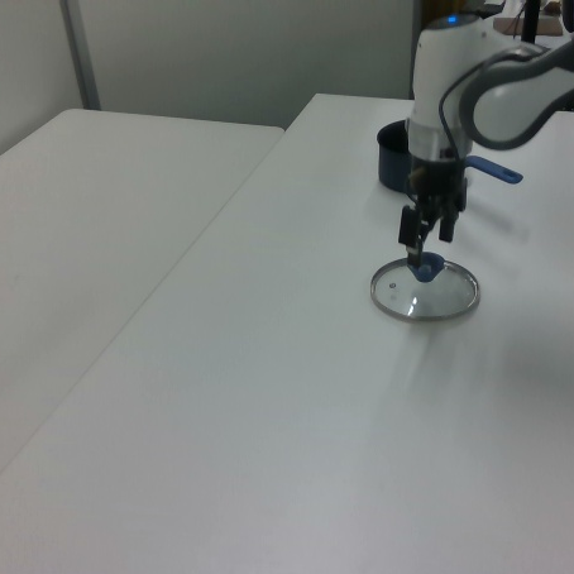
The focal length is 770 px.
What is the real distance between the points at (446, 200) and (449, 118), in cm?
14.6
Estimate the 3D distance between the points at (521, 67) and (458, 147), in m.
0.167
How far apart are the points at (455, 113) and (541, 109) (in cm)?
14.5
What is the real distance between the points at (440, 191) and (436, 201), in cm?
3.2
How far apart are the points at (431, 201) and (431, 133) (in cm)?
10.7
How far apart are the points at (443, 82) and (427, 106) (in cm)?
4.0
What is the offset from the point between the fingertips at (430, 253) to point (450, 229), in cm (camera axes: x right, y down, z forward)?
3.3, -3.7, 0.8
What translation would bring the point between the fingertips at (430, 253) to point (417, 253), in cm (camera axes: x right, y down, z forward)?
-2.9, 0.3, -4.8
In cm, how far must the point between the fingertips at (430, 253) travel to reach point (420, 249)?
6.0
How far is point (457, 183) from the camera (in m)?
1.080
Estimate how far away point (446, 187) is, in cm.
107.5
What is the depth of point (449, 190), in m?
1.078
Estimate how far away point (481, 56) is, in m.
0.976
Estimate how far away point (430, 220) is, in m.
1.108
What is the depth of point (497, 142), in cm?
91.9
